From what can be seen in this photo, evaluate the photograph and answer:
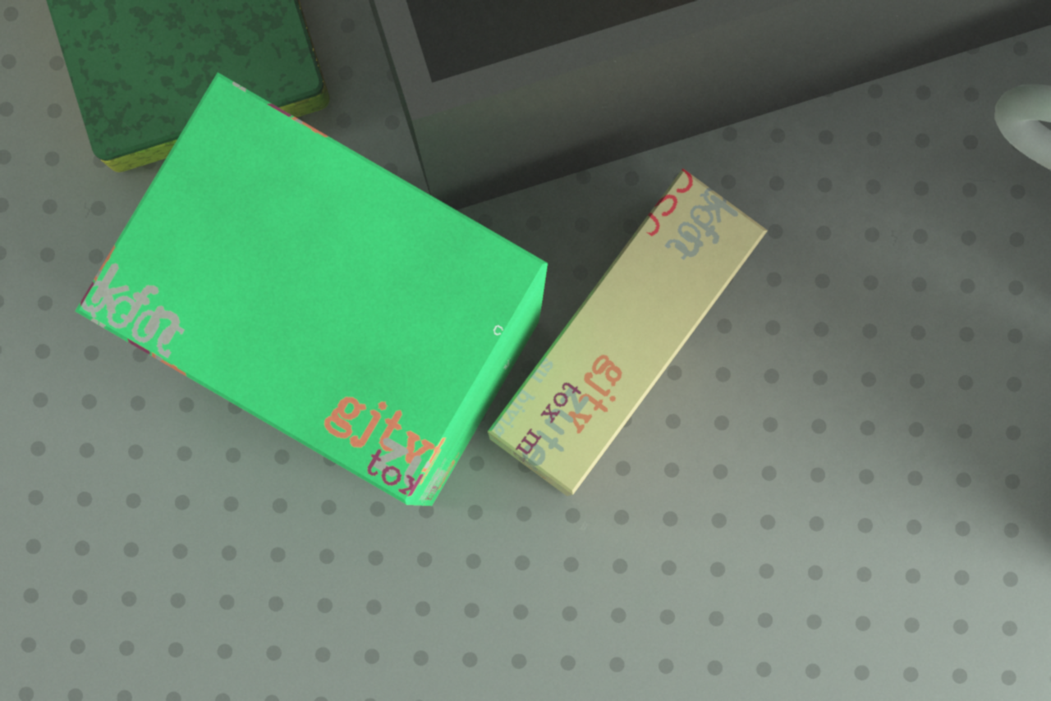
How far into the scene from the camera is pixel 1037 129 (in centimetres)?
66.0

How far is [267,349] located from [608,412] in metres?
0.127

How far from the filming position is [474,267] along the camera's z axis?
52.2cm

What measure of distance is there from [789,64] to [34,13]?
0.776 ft

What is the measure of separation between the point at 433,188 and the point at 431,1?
0.085 meters

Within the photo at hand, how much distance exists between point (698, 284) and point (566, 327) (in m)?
0.038

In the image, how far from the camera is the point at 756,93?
2.118ft

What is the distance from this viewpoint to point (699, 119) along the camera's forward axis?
66.0 centimetres

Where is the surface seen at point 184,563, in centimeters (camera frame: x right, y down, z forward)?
(-10.2, 6.4, 68.2)

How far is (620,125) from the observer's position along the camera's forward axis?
62.4 cm

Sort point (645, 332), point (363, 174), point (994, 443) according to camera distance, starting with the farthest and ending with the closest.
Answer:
point (994, 443) → point (645, 332) → point (363, 174)

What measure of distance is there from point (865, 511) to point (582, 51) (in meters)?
0.220

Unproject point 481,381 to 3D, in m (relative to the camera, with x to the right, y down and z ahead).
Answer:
(-0.010, 0.007, 0.536)

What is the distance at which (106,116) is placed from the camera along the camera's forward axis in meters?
0.662

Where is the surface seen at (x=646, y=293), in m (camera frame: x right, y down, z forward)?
(0.033, -0.015, 0.618)

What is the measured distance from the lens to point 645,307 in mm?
618

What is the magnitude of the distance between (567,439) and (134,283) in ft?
0.471

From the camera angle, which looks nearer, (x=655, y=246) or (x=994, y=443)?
(x=655, y=246)

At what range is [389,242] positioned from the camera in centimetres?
52.2

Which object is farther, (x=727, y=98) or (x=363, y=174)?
(x=727, y=98)

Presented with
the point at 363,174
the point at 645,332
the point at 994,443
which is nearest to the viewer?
the point at 363,174

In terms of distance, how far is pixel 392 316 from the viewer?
20.52 inches
